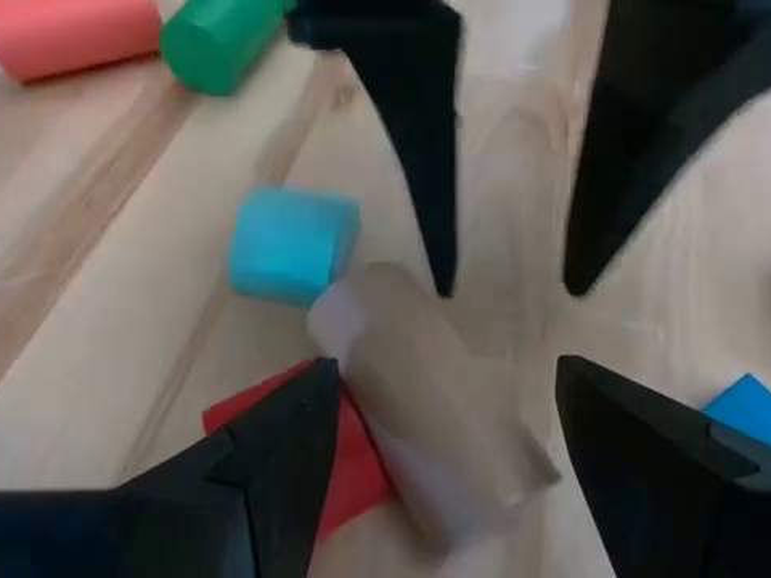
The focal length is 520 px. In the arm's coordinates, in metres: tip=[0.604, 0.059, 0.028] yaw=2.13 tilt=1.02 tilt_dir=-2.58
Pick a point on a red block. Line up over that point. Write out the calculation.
Red block: at (360, 490)
Spot straight below the gripper: (441, 381)
Gap right in the image ≈ -0.017 m
Gap up in the image ≈ -0.018 m
Image right, in the arm's axes = (cos(yaw), sin(yaw)) = (cos(2.13), sin(2.13)) = (-0.531, 0.848)
Image up, in the arm's axes = (-sin(yaw), cos(yaw)) = (-0.848, -0.531)
Move = gap right × image right + gap up × image up = -0.017 × (-0.531, 0.848) + (-0.018) × (-0.848, -0.531) = (0.024, -0.005) m
Goal = tip + move = (0.604, 0.059) + (0.024, -0.005) = (0.628, 0.054) m
Distance to move = √(0.024² + (-0.005)²) = 0.025 m
Lined up before the move (within 0.02 m)? 0.025 ≥ 0.02, so no
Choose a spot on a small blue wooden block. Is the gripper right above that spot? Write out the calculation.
Small blue wooden block: at (296, 233)
Spot straight below the gripper: (441, 381)
Gap right in the image ≈ -0.037 m
Gap up in the image ≈ 0.049 m
Image right, in the arm's axes = (cos(yaw), sin(yaw)) = (cos(2.13), sin(2.13)) = (-0.531, 0.848)
Image up, in the arm's axes = (-sin(yaw), cos(yaw)) = (-0.848, -0.531)
Move = gap right × image right + gap up × image up = -0.037 × (-0.531, 0.848) + 0.049 × (-0.848, -0.531) = (-0.022, -0.057) m
Goal = tip + move = (0.604, 0.059) + (-0.022, -0.057) = (0.582, 0.002) m
Distance to move = √((-0.022)² + (-0.057)²) = 0.061 m
Lined up (within 0.02 m)? 0.061 ≥ 0.02, so no
